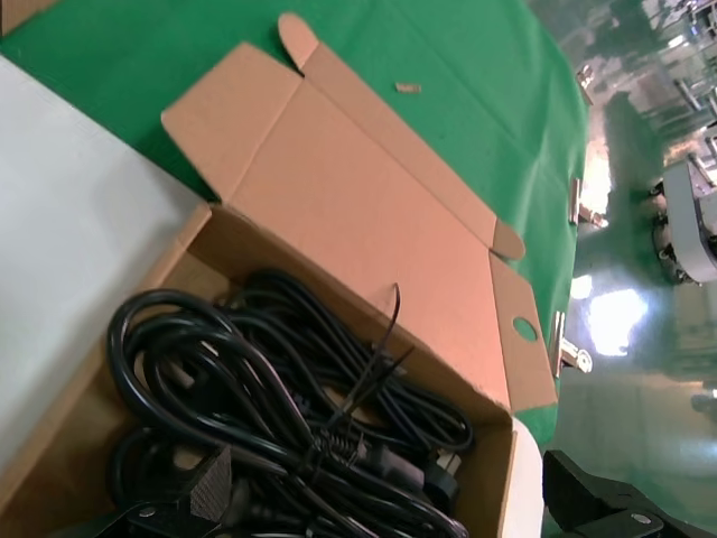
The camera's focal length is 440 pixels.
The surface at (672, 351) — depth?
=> 287 centimetres
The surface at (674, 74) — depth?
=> 448 centimetres
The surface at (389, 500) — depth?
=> 21 centimetres
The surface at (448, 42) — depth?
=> 49 centimetres
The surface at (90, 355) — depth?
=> 16 centimetres
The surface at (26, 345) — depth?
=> 19 centimetres
